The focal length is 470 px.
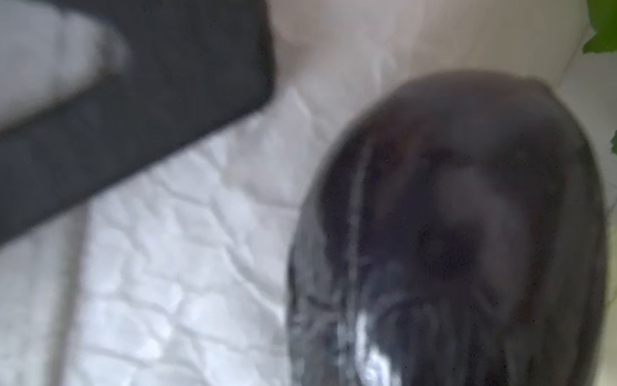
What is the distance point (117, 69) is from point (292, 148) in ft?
0.074

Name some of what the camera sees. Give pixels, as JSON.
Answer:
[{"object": "dark purple eggplant", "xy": [448, 313]}]

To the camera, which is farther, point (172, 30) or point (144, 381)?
point (144, 381)

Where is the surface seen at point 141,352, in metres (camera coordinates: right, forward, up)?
(-0.024, 0.078, -0.023)

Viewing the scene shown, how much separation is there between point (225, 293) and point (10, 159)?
0.096ft

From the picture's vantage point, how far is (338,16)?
0.067 meters

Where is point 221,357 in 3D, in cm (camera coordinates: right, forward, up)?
(-1.3, 7.9, -2.5)

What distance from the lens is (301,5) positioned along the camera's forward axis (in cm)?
6.6

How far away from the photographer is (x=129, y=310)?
0.075m

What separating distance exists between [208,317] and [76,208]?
23 mm

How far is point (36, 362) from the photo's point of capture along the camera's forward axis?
7.8cm

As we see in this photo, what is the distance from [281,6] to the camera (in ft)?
0.214

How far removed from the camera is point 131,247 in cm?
7.2

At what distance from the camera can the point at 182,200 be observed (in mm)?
71

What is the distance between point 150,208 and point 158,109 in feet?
0.049

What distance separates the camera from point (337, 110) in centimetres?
7.0
